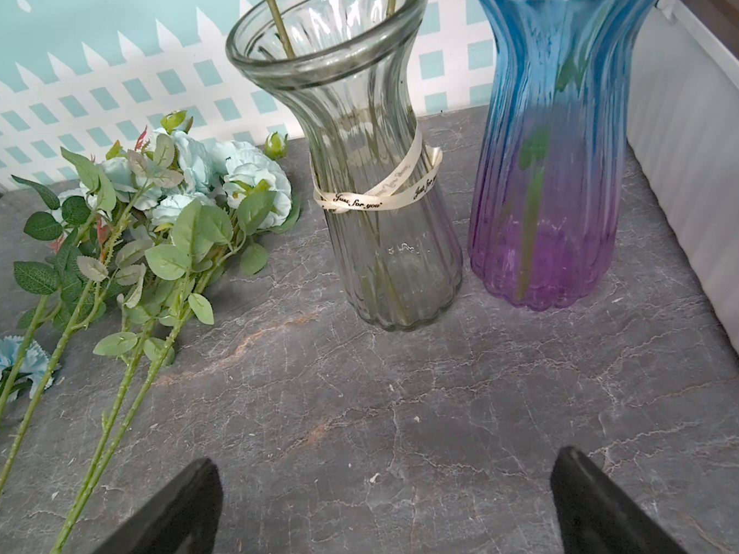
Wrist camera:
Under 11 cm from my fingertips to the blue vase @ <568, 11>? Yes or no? no
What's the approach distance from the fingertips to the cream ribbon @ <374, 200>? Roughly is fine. 0.15 m
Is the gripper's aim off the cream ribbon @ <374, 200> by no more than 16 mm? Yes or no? no
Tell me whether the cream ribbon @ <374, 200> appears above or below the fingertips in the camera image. above
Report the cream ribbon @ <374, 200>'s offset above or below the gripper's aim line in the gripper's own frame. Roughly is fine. 0.03 m up
